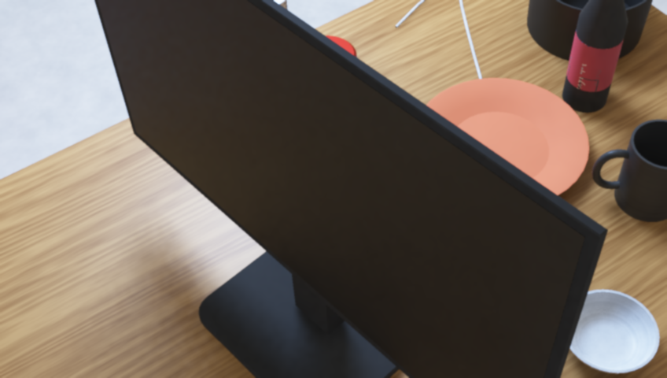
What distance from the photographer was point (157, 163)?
1231mm

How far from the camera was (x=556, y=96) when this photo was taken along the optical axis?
1.253 m

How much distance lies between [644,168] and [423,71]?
0.364 m

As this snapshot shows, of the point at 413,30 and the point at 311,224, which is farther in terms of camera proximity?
the point at 413,30

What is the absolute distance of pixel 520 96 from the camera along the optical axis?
1265 millimetres

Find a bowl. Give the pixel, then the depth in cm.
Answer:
(614, 333), 104.3 cm

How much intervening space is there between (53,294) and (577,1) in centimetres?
85.8

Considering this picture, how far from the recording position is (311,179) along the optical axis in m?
0.819

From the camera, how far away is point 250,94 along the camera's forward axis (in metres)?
0.814

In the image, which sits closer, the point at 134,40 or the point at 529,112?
the point at 134,40

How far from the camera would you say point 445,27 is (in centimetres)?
137.9

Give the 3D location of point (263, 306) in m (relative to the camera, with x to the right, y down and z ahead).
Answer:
(-0.081, 0.135, 1.074)

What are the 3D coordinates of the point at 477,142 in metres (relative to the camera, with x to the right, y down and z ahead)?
(0.094, -0.030, 0.607)

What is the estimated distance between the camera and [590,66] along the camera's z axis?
1.197 meters

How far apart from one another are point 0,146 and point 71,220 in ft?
3.338

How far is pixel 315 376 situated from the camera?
3.333ft

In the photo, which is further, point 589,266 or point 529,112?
point 529,112

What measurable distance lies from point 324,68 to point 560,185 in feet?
1.831
